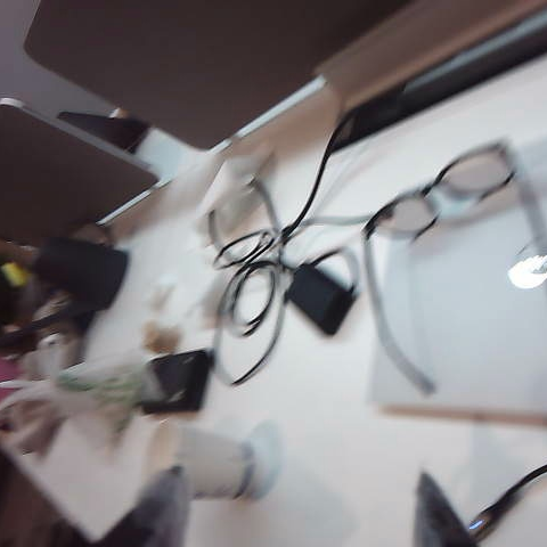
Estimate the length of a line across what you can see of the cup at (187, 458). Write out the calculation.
Physical size ≈ 10.8 cm
Edge pixels: (148, 445), (250, 479)
Apparent size = √((250 - 148)² + (479 - 445)²) = 108 px
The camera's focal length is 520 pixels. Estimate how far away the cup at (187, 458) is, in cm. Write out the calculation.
Distance = focal length × physical size / apparent size = 520 × 10.8 / 108 = 52.0 cm
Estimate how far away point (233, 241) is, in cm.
79.1
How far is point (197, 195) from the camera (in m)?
1.01
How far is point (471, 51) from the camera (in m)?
0.52
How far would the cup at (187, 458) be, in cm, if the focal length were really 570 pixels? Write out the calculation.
Distance = focal length × physical size / apparent size = 570 × 10.8 / 108 = 57.0 cm
